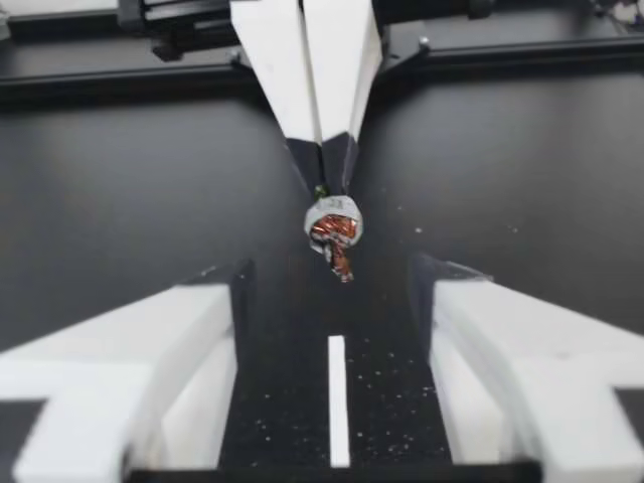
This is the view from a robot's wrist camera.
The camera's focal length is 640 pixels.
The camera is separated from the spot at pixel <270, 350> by 390 mm.
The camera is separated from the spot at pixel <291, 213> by 488 mm.
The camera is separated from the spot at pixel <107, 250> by 471 mm.
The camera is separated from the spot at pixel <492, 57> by 640 mm.
